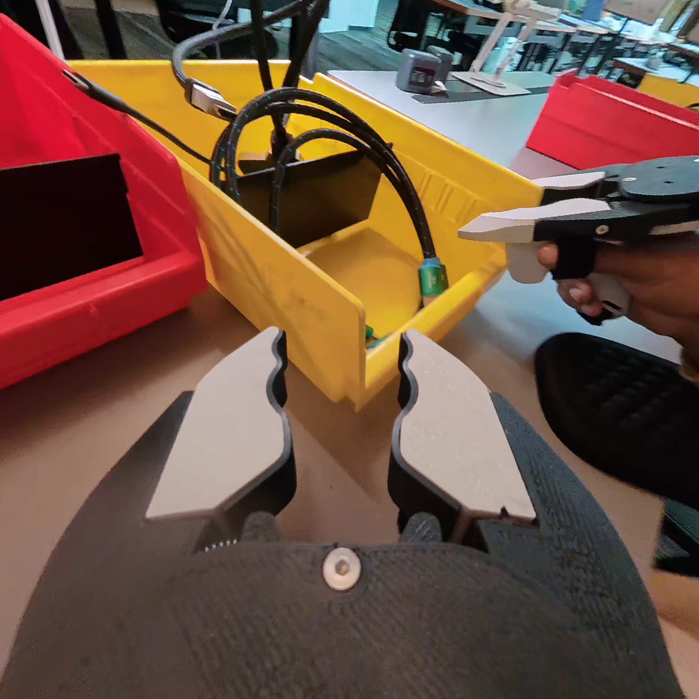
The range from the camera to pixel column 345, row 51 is 159 in.
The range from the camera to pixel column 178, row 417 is 3 in.
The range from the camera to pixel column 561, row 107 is 21 in.
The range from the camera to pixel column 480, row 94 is 32 in.
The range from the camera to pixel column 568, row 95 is 21 in.
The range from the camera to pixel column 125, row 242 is 9 in.
